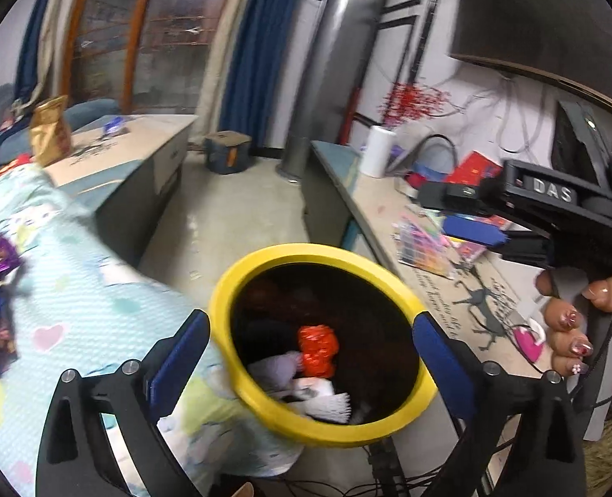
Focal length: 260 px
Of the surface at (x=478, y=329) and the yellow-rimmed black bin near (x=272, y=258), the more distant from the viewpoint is the surface at (x=478, y=329).
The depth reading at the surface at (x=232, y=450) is 14.5 cm.
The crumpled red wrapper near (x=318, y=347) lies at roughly 39.6 cm from the camera.
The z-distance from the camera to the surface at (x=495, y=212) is 11.7 cm.
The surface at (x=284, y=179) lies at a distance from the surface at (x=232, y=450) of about 175.0 cm.
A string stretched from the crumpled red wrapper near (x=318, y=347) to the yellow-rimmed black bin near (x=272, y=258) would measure 17.6 cm.
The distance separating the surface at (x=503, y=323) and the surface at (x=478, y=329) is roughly 10.6 cm.
